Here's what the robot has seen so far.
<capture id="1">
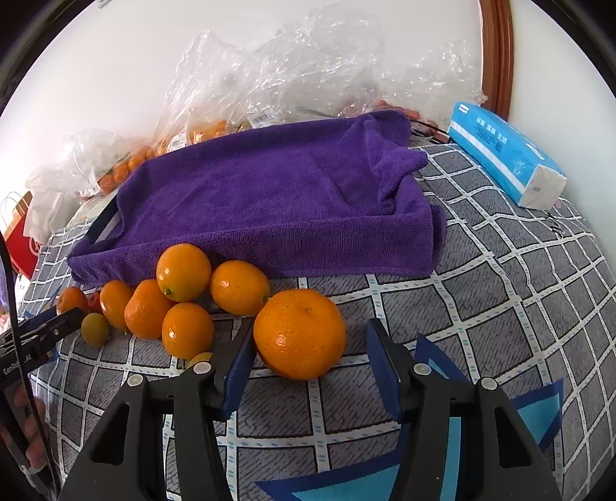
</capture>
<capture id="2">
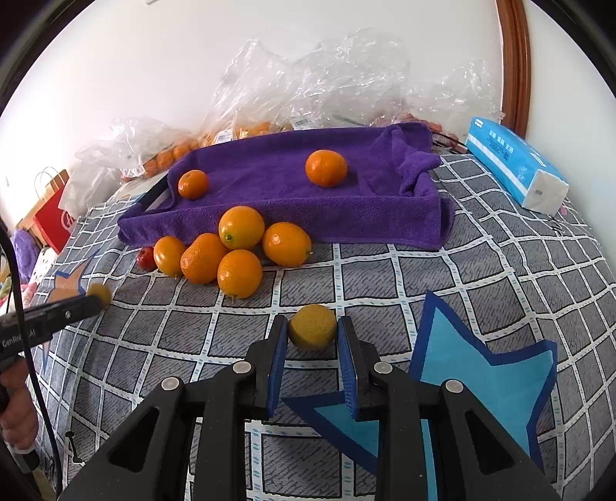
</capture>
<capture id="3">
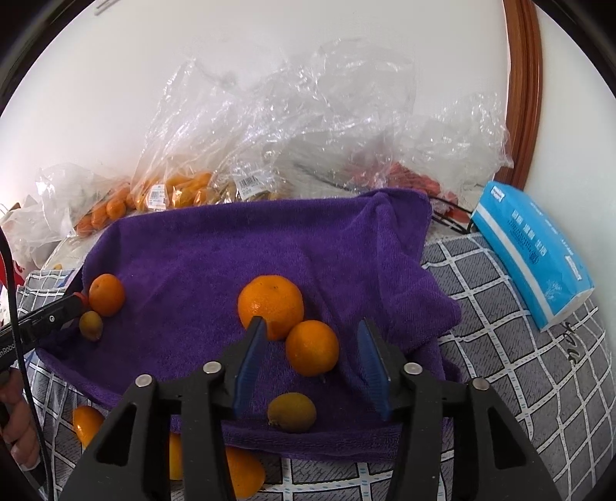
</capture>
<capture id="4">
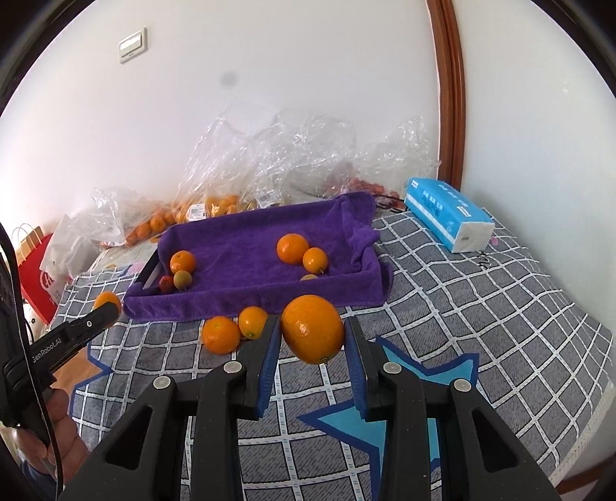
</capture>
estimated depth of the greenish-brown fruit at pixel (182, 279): 0.290 metres
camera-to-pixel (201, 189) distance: 0.459 metres
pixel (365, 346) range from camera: 0.089 metres
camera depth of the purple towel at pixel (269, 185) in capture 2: 0.262 metres
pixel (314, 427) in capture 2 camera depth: 0.091 metres
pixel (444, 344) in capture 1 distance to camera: 0.107 metres
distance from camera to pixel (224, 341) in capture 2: 0.135 metres
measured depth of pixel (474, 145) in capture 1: 0.209 metres
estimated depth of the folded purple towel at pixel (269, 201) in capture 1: 0.202 metres
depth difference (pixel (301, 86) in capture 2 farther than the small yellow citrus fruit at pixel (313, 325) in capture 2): 0.220 metres
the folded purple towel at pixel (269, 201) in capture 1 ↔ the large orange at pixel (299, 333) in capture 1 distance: 0.142 metres
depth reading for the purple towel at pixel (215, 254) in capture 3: 0.220 metres
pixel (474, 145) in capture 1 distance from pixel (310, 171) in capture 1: 0.203 metres
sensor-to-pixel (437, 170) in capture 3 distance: 0.286 metres
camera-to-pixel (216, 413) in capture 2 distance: 0.052 metres
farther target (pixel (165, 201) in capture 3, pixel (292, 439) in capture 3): pixel (165, 201) in capture 3
